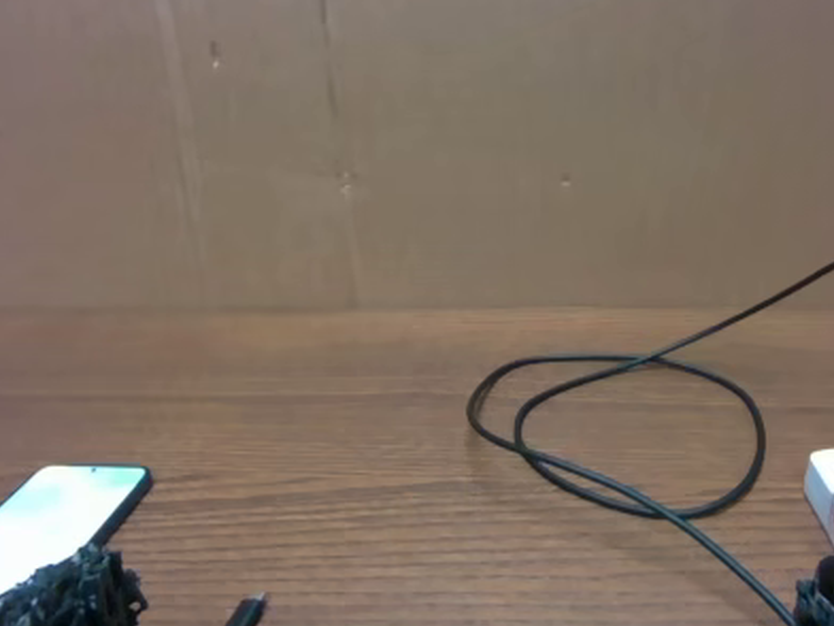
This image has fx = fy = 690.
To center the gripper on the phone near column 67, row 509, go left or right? Left
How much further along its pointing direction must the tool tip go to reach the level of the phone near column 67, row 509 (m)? 0.238 m
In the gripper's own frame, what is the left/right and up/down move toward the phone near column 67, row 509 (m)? 0.232 m to the left, then 0.179 m down
